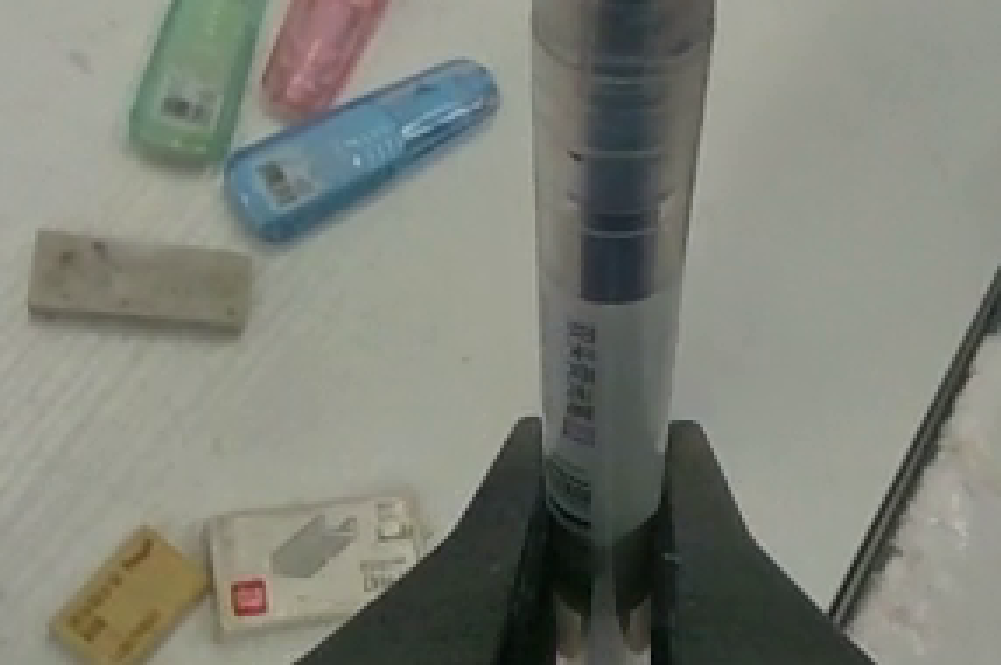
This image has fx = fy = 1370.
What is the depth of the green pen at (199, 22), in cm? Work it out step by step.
Physical size ~ 2.4 cm
Edges: (168, 14), (256, 38)
Size in pixels = sqrt((256 - 168)**2 + (38 - 14)**2) = 91 px
Distance = focal length * physical size / size in pixels = 1370 * 2.4 / 91 = 36.1 cm
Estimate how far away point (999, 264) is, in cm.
47.6
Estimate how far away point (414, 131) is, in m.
0.39
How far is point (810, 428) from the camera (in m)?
0.43
